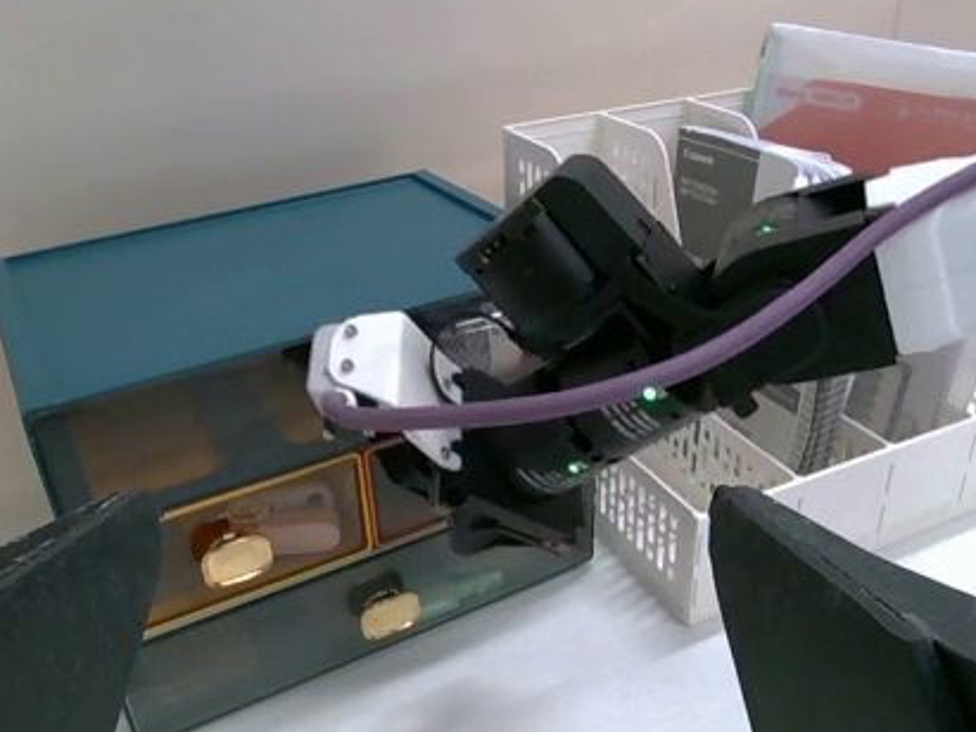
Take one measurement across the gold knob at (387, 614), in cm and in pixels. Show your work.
Physical span ≈ 3.7 cm
Opposite edges: (362, 623), (418, 604)
Span in the image = √((418 − 362)² + (623 − 604)²) = 59 px
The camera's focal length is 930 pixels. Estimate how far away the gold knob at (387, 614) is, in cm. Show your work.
Depth = focal length × physical span ÷ span in the image = 930 × 3.7 ÷ 59 = 58.3 cm
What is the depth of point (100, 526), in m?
0.13
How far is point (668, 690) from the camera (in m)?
0.56
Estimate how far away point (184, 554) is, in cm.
49.7
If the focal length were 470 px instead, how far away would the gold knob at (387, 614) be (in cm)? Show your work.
Depth = focal length × physical span ÷ span in the image = 470 × 3.7 ÷ 59 = 29.5 cm
